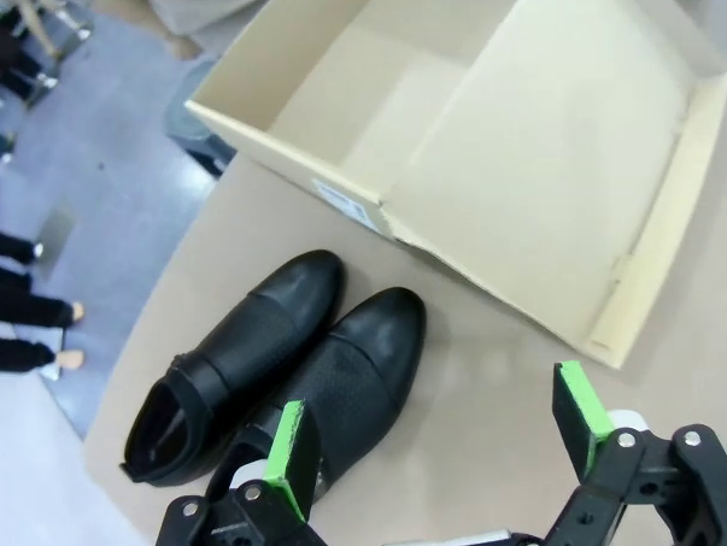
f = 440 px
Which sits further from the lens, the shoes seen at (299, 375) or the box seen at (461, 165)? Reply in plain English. Of the box seen at (461, 165) and the shoes seen at (299, 375), the one with the larger depth is the shoes.
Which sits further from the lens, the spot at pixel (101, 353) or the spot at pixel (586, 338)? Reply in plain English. Of the spot at pixel (586, 338) and the spot at pixel (101, 353), the one with the larger depth is the spot at pixel (101, 353).
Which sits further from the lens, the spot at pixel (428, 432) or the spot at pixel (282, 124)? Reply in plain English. Of the spot at pixel (282, 124) and the spot at pixel (428, 432), the one with the larger depth is the spot at pixel (282, 124).
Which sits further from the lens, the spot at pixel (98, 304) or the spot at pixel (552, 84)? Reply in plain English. Of the spot at pixel (552, 84) and the spot at pixel (98, 304), the one with the larger depth is the spot at pixel (98, 304).
